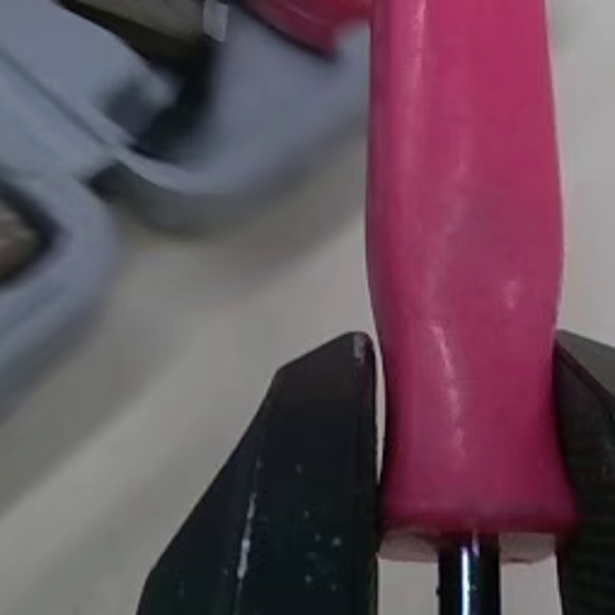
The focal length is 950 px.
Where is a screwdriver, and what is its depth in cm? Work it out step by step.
Location: (461, 185)
Opposite edges: (384, 355), (554, 347)
Apparent size = √((554 − 384)² + (355 − 347)²) = 170 px
True size ≈ 1.6 cm
Distance = focal length × true size ÷ apparent size = 950 × 1.6 ÷ 170 = 8.9 cm
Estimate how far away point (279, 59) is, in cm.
19.6
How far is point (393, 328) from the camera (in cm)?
9.1
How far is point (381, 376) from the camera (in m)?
0.09
